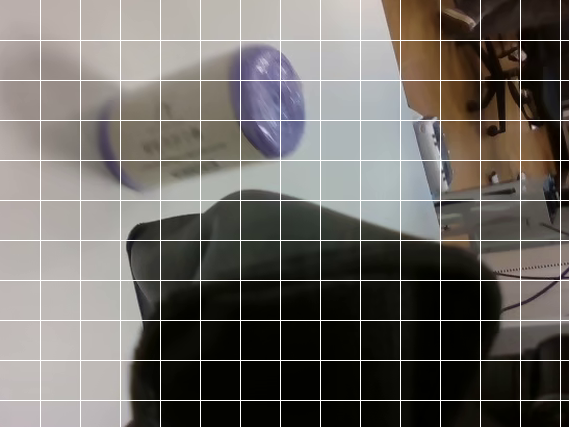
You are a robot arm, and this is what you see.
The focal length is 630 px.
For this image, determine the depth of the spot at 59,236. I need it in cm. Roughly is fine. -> 32 cm.
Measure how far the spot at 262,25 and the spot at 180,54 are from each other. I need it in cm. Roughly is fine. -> 14 cm.
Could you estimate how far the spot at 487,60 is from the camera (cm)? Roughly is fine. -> 397 cm.
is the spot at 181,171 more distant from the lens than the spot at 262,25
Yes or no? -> No.
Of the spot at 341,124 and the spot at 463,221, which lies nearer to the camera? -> The spot at 341,124.
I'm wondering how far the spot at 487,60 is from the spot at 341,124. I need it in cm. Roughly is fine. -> 356 cm.
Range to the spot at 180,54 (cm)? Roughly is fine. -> 45 cm.
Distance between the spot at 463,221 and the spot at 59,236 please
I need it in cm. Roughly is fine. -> 101 cm.
